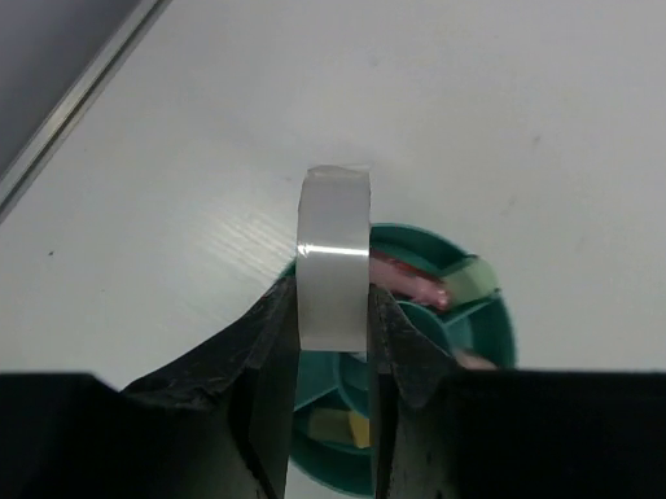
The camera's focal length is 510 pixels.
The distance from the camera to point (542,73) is 40.4 cm.
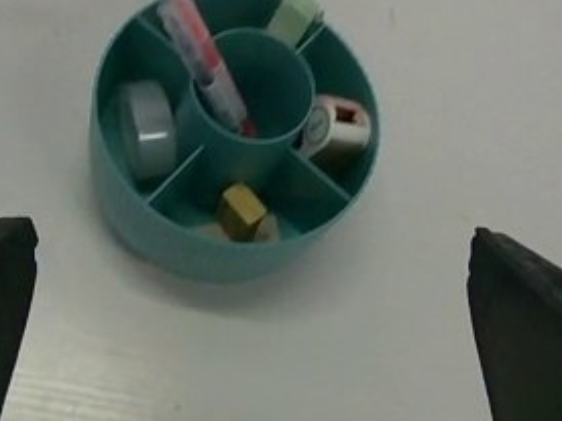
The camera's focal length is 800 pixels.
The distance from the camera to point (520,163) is 55.2 cm.
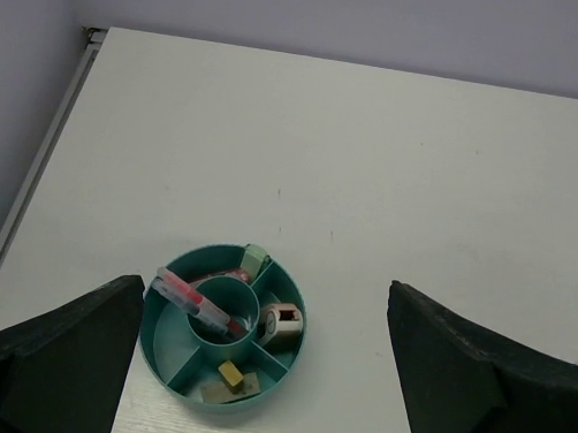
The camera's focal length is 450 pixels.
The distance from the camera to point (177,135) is 61.3 cm.
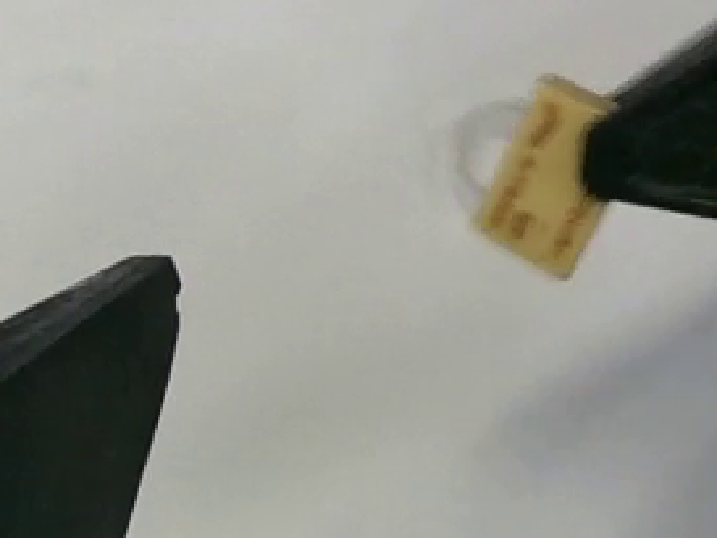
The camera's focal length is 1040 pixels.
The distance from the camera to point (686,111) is 16.5 cm.
